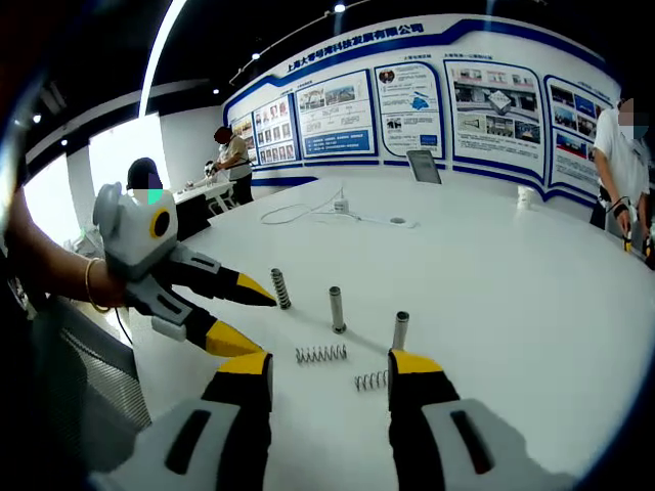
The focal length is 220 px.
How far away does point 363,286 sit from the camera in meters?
0.304

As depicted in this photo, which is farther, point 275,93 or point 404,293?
point 275,93

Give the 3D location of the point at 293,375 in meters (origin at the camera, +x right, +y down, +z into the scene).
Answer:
(-0.038, 0.121, 0.185)

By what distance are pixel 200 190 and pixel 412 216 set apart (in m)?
2.369

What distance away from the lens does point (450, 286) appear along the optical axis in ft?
0.904

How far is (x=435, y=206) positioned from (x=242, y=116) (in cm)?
424.4

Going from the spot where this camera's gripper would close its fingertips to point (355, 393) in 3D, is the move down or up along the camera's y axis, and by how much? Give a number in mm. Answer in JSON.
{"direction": "down", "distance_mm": 65}

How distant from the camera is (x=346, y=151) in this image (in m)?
2.440

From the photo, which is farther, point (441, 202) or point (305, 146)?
point (305, 146)

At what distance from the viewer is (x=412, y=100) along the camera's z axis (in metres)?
1.633

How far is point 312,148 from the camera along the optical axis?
2736 mm

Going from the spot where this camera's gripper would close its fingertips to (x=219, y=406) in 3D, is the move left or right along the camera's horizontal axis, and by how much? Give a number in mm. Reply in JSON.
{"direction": "left", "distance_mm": 39}

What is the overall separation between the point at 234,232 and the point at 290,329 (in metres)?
0.436

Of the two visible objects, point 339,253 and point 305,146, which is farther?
point 305,146

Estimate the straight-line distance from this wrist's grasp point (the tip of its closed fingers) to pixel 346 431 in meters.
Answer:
0.083

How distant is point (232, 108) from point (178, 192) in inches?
86.13

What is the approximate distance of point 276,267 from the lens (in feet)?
1.243

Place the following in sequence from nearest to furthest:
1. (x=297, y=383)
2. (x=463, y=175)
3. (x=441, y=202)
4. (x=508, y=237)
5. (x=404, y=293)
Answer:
1. (x=297, y=383)
2. (x=404, y=293)
3. (x=508, y=237)
4. (x=441, y=202)
5. (x=463, y=175)

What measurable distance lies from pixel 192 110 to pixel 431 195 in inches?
199.56

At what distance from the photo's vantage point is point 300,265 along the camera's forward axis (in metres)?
0.376

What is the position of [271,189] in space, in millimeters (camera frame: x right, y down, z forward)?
(-1101, -1162, 3753)

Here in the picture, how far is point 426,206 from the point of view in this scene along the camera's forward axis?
2.034ft

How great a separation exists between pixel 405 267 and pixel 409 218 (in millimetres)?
241

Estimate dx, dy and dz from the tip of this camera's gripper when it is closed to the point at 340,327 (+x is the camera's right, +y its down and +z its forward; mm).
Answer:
(6, 22, 105)

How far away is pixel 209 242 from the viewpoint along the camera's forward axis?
0.534 meters

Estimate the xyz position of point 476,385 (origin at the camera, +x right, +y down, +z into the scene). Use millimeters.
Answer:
(137, 125, 140)

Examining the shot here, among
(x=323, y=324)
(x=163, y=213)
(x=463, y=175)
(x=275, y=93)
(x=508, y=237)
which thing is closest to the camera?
(x=163, y=213)
